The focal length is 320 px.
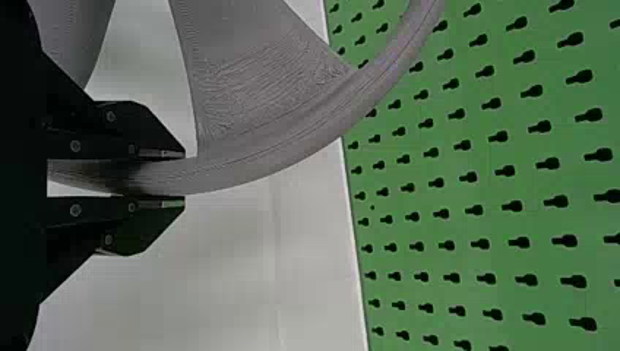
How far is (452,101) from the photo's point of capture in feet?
1.62

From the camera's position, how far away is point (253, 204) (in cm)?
46.2

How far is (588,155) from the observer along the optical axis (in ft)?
1.29

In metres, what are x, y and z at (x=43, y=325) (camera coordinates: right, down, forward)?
(-0.236, 0.129, 0.275)

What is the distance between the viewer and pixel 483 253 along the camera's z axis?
0.46 m

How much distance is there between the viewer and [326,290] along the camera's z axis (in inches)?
21.14

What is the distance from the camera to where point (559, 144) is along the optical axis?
0.40 meters

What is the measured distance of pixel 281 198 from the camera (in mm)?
503

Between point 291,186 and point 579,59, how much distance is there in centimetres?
42.4

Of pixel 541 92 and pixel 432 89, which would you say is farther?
pixel 432 89

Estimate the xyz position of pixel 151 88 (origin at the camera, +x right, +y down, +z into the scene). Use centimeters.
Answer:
(-19.9, -11.2, 39.0)

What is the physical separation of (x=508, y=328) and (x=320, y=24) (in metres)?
0.64

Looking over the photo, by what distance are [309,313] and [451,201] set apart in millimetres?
285

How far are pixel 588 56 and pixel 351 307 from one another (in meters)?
0.51

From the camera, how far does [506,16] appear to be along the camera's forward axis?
0.45 meters

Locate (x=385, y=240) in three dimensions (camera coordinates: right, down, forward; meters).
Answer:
(0.133, 0.112, 0.571)

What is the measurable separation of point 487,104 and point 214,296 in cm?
46.6

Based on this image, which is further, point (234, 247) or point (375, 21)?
point (375, 21)

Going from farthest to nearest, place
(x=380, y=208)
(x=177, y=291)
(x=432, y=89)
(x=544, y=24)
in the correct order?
(x=380, y=208) > (x=432, y=89) > (x=544, y=24) > (x=177, y=291)

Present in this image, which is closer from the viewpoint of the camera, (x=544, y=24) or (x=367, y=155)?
(x=544, y=24)

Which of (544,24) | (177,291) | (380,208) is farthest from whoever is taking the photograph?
(380,208)

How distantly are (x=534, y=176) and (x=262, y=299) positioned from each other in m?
0.41

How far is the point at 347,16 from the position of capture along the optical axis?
0.64 m
